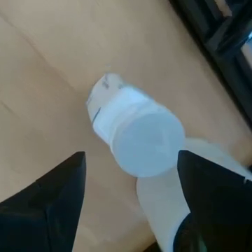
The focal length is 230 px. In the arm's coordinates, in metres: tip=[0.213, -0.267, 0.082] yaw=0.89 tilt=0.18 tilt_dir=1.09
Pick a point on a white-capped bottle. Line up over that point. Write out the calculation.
White-capped bottle: at (135, 133)
Spot straight below the gripper: (132, 163)
Offset right in the picture ≈ -0.002 m
Offset up in the picture ≈ 0.019 m
Picture right, in the arm's axes = (cos(yaw), sin(yaw)) = (cos(0.89), sin(0.89)) = (0.629, 0.777)
Picture up, in the arm's axes = (-sin(yaw), cos(yaw)) = (-0.777, 0.629)
Move = offset right · picture right + offset up · picture up = -0.002 · (0.629, 0.777) + 0.019 · (-0.777, 0.629) = (-0.016, 0.010) m
Target = tip + move = (0.213, -0.267) + (-0.016, 0.010) = (0.197, -0.257) m
Length of the move = √((-0.016)² + 0.010²) = 0.019 m
Lined up before moving (within 0.02 m)? 0.019 < 0.02, so yes
